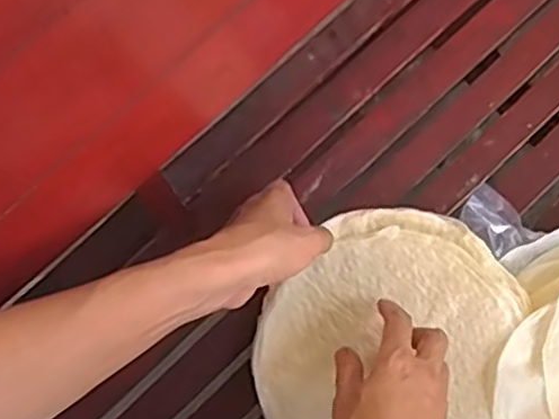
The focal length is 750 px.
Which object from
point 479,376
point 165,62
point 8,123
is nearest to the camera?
point 8,123

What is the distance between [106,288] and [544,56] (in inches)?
16.15

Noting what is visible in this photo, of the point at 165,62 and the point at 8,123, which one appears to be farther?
the point at 165,62

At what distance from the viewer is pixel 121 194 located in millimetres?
470

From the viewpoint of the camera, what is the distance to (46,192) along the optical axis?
1.395 feet

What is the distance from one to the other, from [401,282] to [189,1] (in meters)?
0.26

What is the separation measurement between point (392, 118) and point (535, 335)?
0.694 feet

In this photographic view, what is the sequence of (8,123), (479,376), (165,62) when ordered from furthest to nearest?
(479,376) → (165,62) → (8,123)

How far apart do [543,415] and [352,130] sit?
270mm

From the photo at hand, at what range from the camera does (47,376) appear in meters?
0.40

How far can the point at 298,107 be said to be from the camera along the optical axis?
624 mm

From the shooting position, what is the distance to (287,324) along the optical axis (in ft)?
1.84

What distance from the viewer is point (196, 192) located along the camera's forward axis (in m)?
0.62

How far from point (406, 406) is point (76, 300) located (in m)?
0.20

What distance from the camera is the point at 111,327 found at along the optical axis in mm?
421

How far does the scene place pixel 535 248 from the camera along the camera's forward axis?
555 millimetres

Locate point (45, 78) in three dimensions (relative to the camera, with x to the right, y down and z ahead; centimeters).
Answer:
(-10.7, -6.0, 38.0)

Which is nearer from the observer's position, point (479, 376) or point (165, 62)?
point (165, 62)

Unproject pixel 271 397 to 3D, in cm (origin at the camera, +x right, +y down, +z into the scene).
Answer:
(-0.5, 14.0, 55.1)

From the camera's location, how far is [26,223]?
1.412ft

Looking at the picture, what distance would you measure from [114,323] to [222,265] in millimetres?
69

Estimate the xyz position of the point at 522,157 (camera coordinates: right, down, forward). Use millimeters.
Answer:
(200, -43, 602)
